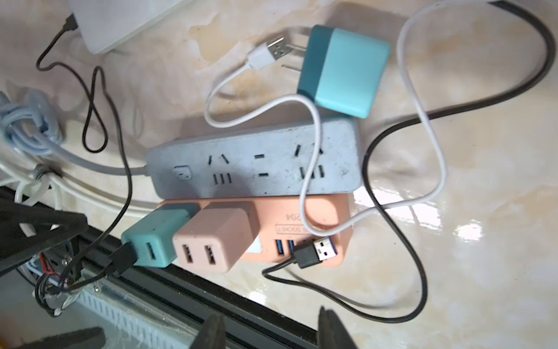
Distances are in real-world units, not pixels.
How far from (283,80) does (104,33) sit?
161mm

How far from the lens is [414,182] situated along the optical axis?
198 millimetres

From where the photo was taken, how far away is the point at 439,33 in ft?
0.548

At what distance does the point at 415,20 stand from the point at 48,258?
1.664ft

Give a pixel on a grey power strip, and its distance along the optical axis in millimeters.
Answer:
(254, 163), 209 millimeters

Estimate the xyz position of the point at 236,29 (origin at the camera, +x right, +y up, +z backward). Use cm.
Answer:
(-3.1, 9.8, -21.0)

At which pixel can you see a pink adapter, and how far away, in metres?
(218,237), 0.180 metres

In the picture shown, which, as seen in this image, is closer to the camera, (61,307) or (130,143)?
(130,143)

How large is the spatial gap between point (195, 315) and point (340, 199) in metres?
0.237

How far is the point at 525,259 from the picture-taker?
0.188 metres

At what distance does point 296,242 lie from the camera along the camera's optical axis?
0.212 meters

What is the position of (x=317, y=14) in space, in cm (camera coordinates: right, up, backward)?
(2.5, 9.6, -18.7)

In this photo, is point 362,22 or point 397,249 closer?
point 362,22

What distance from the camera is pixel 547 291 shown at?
0.190 m

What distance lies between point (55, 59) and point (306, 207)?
0.294 metres

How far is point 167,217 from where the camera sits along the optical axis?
21.9 centimetres

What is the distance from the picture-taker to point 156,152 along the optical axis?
242 mm

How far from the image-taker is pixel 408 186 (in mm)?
201

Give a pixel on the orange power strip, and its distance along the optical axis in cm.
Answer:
[332, 205], 19.3 cm

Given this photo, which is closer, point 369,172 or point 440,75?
point 440,75

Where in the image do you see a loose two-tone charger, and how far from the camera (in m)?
(345,68), 0.167 m
